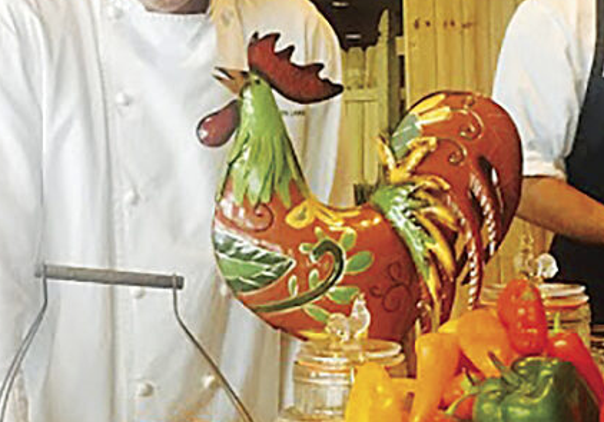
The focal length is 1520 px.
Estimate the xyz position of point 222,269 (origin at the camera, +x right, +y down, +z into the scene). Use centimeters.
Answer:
(-7, 5, 140)

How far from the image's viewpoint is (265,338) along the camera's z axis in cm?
211

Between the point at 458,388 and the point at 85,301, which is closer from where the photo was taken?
the point at 458,388

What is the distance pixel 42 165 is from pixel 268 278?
653mm

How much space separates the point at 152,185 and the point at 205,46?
193 mm

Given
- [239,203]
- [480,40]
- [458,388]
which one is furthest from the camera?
[480,40]

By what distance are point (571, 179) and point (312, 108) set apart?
3.10 ft

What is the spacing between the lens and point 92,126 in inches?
76.6

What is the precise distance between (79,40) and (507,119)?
70 centimetres

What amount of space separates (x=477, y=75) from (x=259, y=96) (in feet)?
12.8

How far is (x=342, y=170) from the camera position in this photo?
7.21ft

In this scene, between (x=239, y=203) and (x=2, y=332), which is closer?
(x=239, y=203)

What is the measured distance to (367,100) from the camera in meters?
6.86

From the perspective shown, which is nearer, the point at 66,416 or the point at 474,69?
the point at 66,416

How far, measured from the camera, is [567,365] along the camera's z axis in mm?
1025

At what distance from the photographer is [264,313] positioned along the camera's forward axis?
55.0 inches

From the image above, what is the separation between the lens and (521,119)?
9.53 feet

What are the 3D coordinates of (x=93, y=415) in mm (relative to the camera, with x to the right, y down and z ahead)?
(-275, 270, 1991)

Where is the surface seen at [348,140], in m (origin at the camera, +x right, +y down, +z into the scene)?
(0.07, -0.10, 2.25)

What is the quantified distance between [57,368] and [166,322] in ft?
0.51

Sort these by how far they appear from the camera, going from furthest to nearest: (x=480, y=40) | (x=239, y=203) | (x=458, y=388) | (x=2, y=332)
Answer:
(x=480, y=40) > (x=2, y=332) > (x=239, y=203) > (x=458, y=388)

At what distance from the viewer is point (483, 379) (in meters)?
1.10

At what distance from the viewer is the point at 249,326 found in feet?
6.85
